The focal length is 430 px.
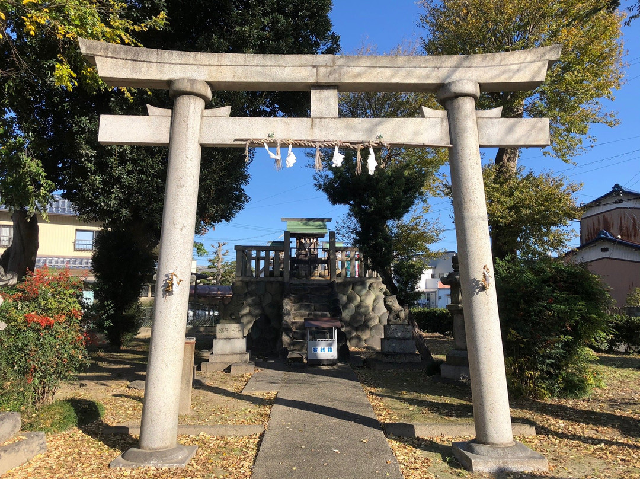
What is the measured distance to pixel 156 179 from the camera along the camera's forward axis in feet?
29.9

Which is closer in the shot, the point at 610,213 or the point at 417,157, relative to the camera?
the point at 417,157

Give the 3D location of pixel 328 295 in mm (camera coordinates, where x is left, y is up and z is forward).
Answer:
(-265, -1852, 14312)

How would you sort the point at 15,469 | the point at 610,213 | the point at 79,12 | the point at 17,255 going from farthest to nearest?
the point at 610,213 → the point at 17,255 → the point at 79,12 → the point at 15,469

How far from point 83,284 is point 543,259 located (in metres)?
8.13

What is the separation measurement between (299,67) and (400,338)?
7.45 metres

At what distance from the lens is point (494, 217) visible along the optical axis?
11.6m

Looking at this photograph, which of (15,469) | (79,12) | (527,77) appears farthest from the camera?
(79,12)

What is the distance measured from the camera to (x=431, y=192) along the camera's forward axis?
665 inches

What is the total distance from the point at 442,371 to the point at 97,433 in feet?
20.8

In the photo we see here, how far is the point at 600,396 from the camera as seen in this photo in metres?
7.61

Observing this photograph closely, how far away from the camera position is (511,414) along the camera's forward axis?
643cm

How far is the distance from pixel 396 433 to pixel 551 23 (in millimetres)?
12633

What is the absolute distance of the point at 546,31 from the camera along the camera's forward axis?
1249 cm

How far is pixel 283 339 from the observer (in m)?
12.2

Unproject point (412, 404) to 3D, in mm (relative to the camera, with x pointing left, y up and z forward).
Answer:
(-1533, -2728, 7152)

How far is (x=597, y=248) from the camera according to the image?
20781mm

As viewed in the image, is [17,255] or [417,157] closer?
[17,255]

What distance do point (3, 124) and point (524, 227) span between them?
489 inches

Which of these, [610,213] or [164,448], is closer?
[164,448]

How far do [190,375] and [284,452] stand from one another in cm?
232

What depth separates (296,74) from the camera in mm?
5387

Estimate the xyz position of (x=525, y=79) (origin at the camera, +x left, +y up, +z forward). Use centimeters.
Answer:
(-252, 196, 530)
